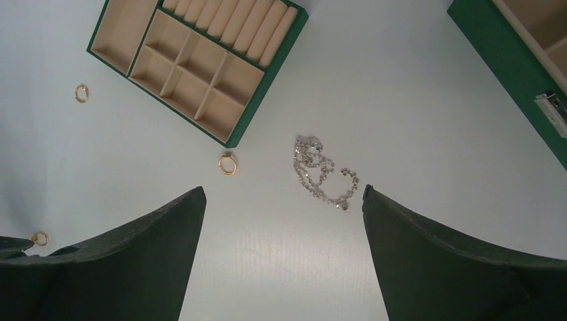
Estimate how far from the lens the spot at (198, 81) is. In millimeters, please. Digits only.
306
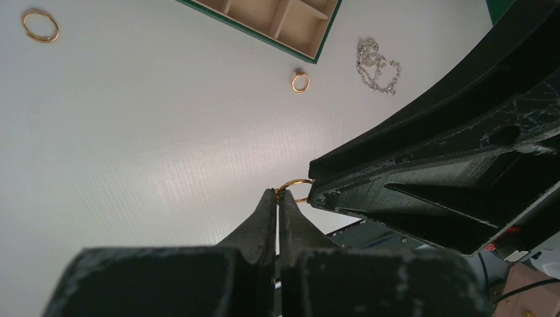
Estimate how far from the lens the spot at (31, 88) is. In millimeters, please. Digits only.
230
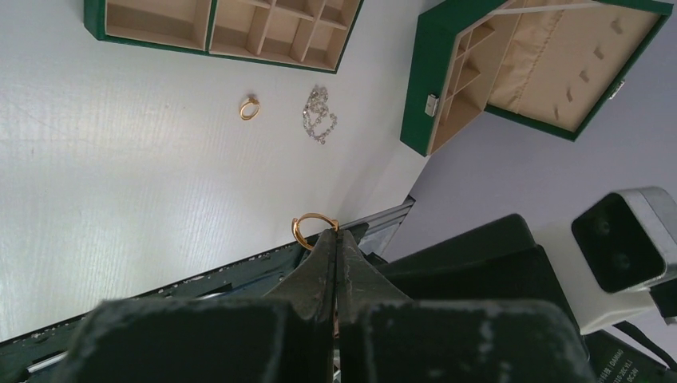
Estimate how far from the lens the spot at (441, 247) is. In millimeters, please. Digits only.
190
